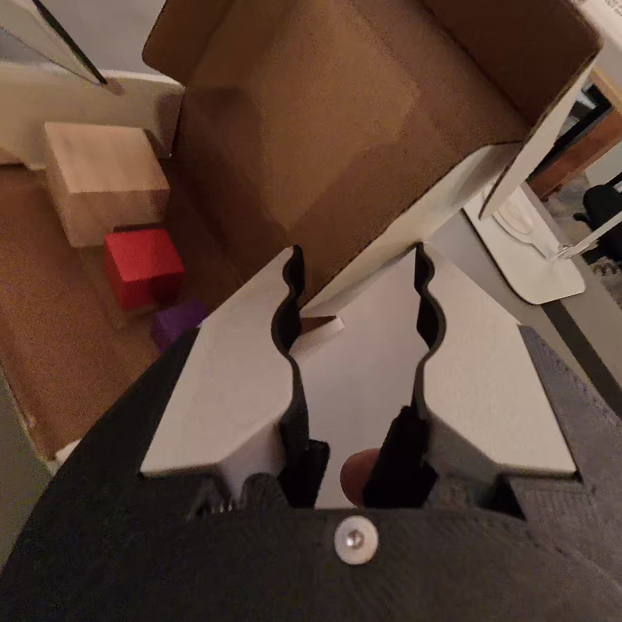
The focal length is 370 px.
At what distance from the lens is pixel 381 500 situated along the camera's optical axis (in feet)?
0.569

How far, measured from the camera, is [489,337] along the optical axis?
0.278 feet

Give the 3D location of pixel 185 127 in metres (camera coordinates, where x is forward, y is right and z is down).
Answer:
(0.200, -0.065, -0.098)

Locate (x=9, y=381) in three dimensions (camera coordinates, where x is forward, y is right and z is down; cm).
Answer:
(13.9, -9.7, 2.2)

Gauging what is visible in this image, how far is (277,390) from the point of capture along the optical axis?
0.257ft

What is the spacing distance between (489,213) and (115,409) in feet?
0.409

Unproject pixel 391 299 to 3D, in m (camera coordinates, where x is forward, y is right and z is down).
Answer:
(0.262, 0.060, -0.009)

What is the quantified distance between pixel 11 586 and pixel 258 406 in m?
0.038

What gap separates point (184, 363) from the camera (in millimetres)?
87

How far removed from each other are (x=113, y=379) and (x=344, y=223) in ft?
0.375

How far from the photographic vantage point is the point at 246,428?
72 millimetres

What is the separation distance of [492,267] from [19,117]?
0.350 meters

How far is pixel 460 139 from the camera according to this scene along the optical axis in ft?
0.403

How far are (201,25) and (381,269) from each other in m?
0.134

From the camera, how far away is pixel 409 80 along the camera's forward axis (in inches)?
4.99

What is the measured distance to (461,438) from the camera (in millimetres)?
65

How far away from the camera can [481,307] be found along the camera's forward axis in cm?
9.4

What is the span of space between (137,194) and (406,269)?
19.1 cm
